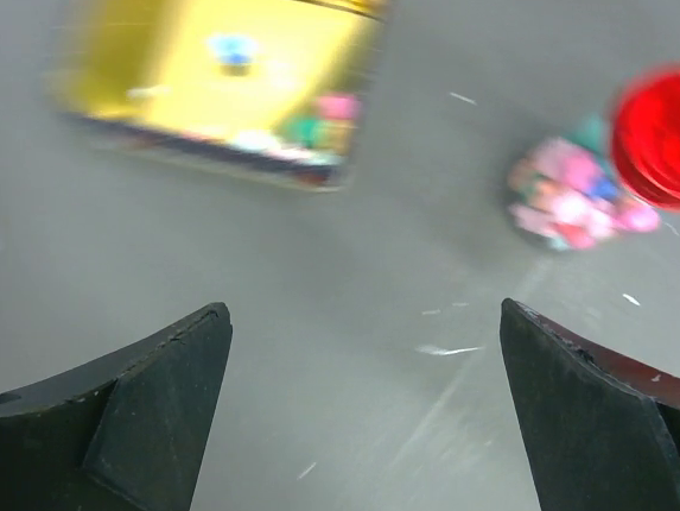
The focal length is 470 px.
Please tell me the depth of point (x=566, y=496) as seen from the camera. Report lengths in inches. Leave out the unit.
3.8

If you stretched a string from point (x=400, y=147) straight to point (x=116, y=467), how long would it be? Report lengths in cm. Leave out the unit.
28.6

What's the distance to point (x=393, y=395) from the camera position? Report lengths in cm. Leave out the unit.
30.9

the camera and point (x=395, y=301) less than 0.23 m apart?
No.

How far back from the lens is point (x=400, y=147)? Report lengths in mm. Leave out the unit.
333

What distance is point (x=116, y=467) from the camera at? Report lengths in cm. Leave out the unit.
8.5

